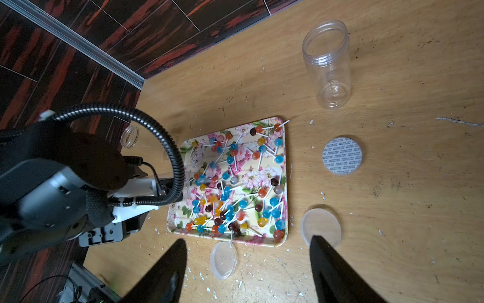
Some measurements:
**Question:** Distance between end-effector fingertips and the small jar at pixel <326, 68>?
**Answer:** From the fingertips, the distance to the small jar at pixel <326, 68> comes to 21.3cm.

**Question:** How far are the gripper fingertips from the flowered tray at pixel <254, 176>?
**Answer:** Measured at the fingertips, my distance to the flowered tray is 23.3cm.

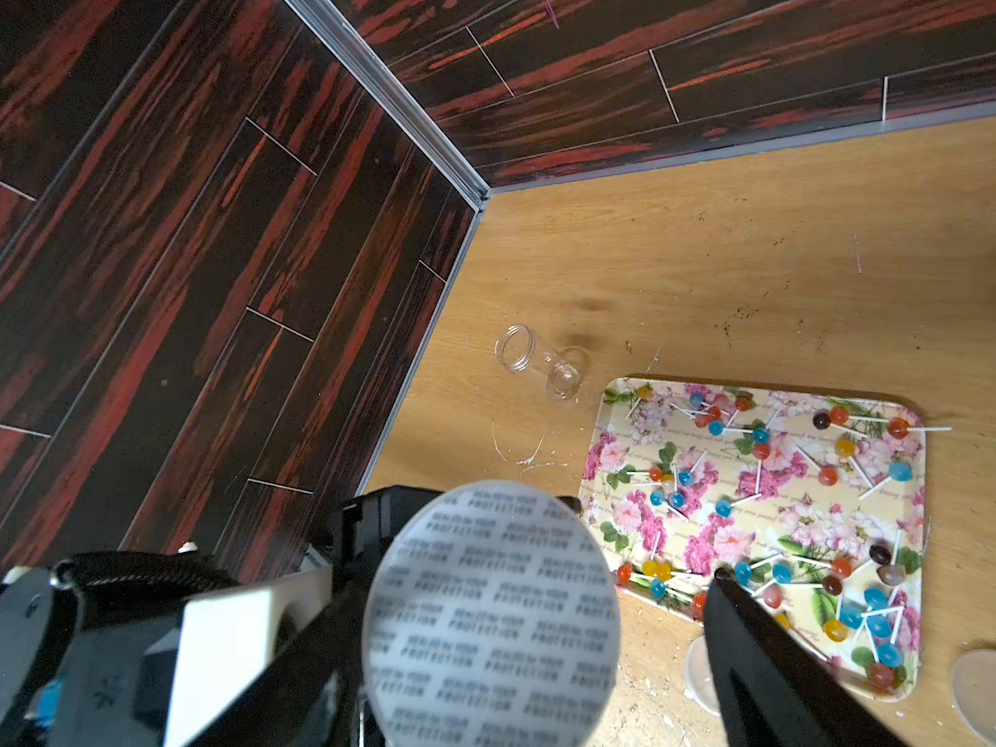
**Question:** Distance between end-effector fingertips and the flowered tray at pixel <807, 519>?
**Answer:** From the fingertips, the distance to the flowered tray comes to 37.7cm.

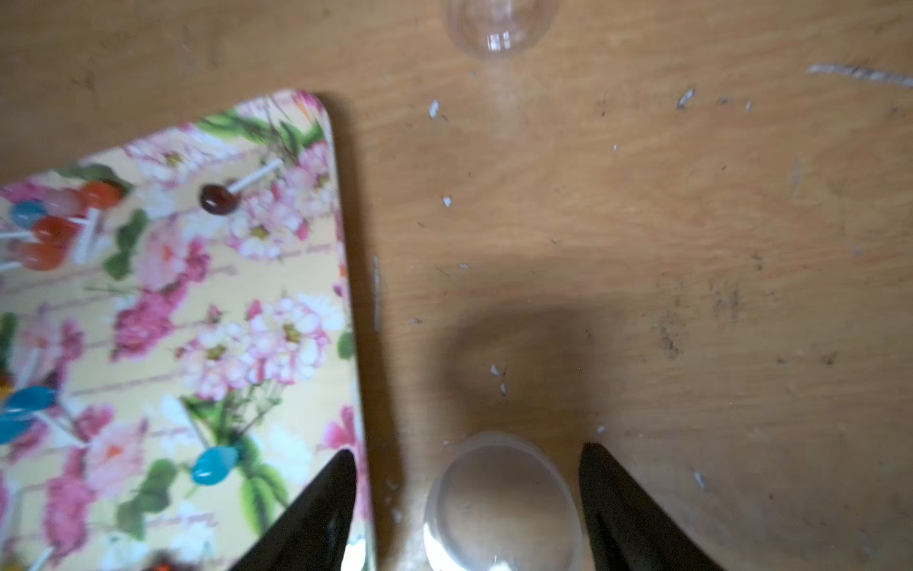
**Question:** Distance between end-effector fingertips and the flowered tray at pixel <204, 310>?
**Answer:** From the fingertips, the distance to the flowered tray comes to 14.2cm.

